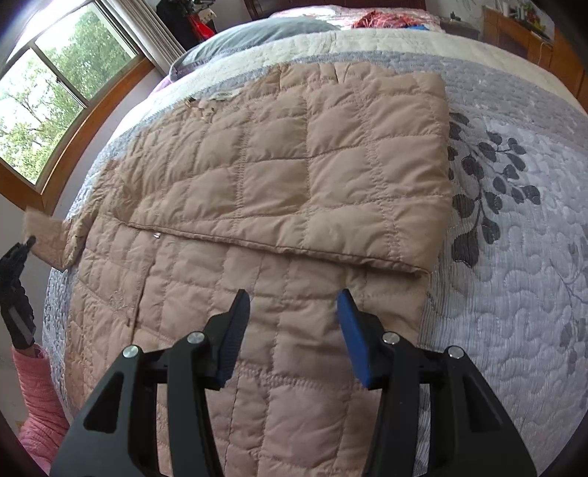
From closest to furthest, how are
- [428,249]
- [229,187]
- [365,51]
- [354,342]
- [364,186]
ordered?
[354,342]
[428,249]
[364,186]
[229,187]
[365,51]

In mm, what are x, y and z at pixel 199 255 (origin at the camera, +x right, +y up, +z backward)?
(-86, -15, -196)

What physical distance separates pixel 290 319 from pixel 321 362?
0.120 feet

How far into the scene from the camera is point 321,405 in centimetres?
11.7

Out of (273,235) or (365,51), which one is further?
(365,51)

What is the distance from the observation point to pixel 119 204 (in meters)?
0.290

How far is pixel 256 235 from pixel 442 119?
0.599 ft

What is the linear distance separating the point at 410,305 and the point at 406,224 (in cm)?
5.1

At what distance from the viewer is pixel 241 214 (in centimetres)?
19.4

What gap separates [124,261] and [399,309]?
12.03 inches

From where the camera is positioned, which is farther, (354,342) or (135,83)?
(135,83)

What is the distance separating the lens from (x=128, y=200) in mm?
281

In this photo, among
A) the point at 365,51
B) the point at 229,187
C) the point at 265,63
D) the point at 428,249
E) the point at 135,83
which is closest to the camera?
the point at 428,249

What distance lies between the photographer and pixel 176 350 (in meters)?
0.067

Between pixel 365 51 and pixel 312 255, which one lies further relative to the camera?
pixel 365 51

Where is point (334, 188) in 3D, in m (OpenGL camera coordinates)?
(0.030, 0.038, -0.165)

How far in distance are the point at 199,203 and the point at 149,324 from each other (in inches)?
5.36

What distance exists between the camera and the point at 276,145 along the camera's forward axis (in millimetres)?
206

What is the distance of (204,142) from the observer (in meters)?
0.254

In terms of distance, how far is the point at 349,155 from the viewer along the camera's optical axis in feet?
0.555

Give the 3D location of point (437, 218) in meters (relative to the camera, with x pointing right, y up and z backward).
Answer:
(0.088, 0.013, -0.120)

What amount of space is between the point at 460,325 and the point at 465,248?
55mm

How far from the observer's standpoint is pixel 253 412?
5.01 inches
